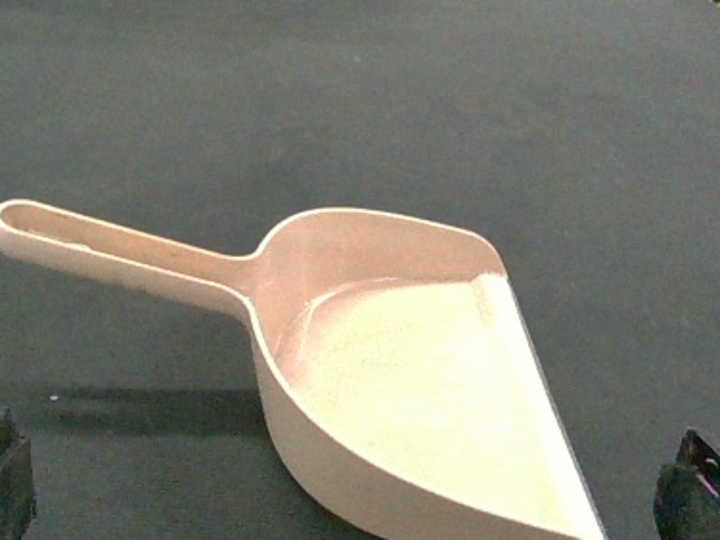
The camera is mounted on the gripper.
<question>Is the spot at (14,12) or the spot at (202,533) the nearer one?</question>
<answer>the spot at (202,533)</answer>
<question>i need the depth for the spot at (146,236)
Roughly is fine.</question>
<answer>14 inches</answer>
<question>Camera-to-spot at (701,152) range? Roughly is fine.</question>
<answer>31 inches</answer>
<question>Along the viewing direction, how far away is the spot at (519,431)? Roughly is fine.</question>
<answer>16 inches</answer>
